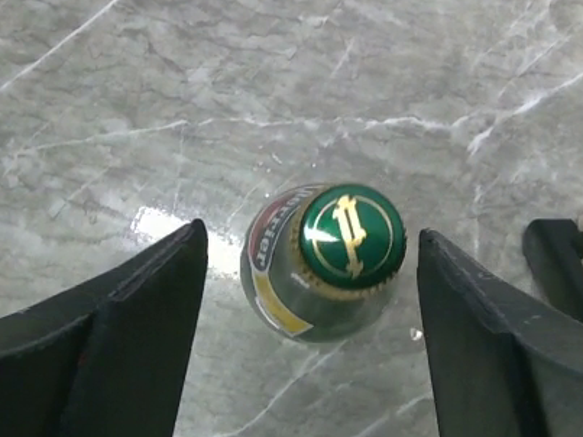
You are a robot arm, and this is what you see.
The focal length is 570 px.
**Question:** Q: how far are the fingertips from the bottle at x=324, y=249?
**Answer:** Around 20 millimeters

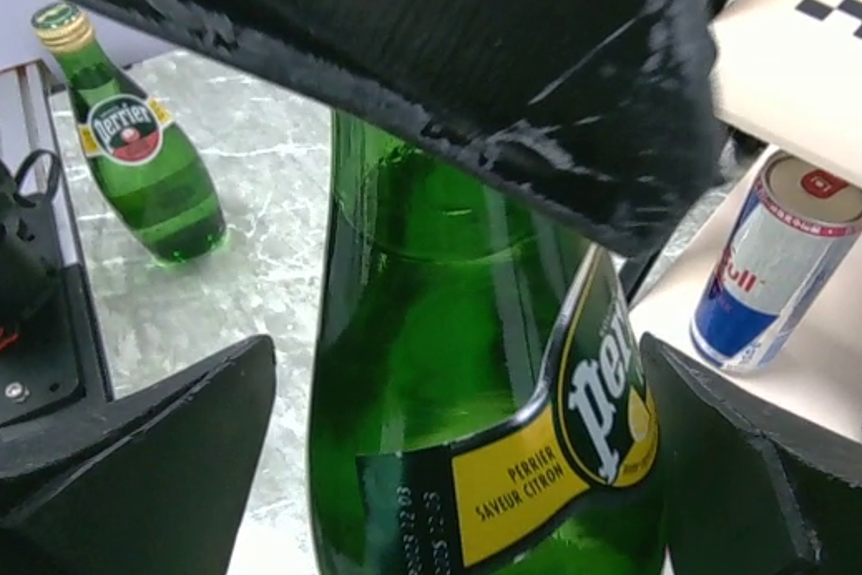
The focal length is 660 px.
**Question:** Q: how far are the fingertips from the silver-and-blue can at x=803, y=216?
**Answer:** Around 208 millimeters

